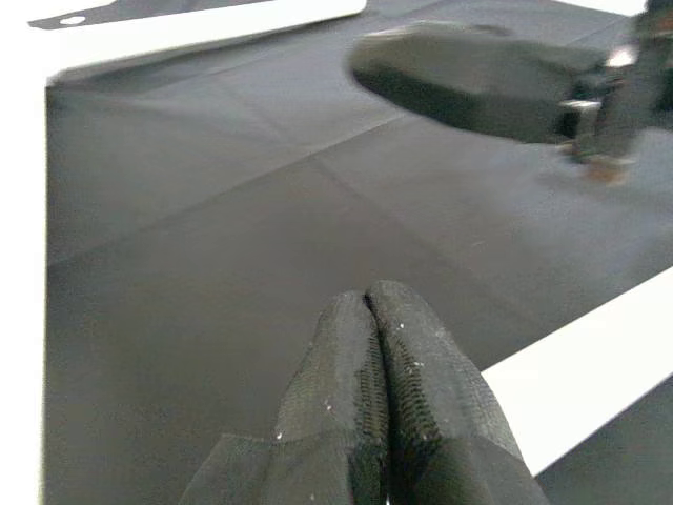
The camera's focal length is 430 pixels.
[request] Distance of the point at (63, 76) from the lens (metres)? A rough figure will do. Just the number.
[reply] 0.39
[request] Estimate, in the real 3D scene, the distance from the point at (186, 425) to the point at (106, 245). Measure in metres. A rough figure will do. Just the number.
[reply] 0.13
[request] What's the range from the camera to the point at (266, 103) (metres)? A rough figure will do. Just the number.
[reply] 0.37
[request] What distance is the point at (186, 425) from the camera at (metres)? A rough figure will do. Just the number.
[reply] 0.18
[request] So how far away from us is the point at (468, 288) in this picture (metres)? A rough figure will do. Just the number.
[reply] 0.23
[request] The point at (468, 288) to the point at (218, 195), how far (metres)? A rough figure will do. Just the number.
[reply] 0.17
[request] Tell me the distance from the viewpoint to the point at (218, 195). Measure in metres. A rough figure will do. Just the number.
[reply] 0.28
